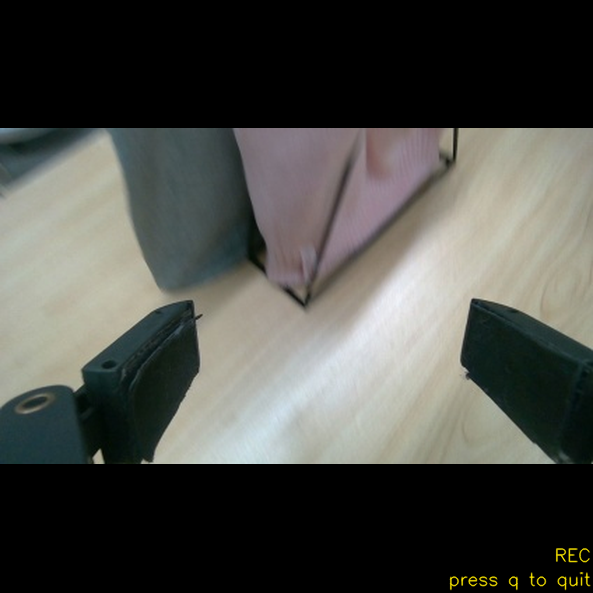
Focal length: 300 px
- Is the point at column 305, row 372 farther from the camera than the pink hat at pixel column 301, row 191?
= yes
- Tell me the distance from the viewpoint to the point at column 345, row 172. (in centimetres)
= 15.7
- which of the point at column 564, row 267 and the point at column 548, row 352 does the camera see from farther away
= point at column 564, row 267
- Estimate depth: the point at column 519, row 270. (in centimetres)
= 21.5
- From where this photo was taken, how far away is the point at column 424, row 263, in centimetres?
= 22.7
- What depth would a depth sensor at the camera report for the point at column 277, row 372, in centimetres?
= 20.5
